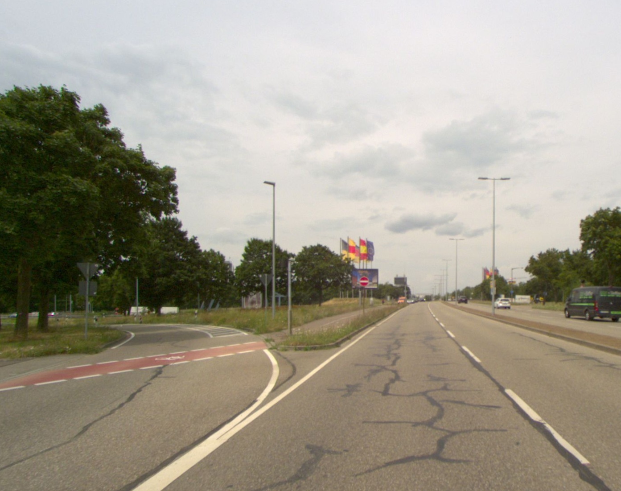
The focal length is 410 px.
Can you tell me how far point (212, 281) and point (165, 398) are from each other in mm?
72763

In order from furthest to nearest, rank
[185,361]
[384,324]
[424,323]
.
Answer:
[424,323] → [384,324] → [185,361]

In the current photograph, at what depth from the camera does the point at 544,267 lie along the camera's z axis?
54.1 m

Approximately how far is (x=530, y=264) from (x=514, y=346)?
53.9 metres

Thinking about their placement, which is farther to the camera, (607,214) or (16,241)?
(607,214)

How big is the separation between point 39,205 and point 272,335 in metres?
10.1

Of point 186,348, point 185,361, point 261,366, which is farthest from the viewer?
point 186,348

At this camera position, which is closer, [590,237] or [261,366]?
[261,366]

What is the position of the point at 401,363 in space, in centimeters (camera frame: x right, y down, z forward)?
(232, 297, 981)

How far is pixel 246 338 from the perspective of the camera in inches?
800

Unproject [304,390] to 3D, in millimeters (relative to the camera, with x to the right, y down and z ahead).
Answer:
(-71, 2731, 7630)

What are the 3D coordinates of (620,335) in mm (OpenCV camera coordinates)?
(13457, 3763, 14699)

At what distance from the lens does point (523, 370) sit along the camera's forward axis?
329 inches

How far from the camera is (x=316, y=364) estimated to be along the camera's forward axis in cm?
1056

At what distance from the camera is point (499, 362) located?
31.5 feet

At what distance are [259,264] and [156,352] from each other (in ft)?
210

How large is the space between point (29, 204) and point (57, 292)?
12.7 metres

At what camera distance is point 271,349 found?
1461 centimetres

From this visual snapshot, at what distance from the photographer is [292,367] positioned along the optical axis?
10.3 m

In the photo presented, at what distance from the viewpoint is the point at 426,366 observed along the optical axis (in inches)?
356

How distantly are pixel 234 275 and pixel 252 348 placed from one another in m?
68.7

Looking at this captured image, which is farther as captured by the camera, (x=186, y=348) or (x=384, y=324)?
(x=384, y=324)

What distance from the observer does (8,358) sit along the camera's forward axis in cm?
1576
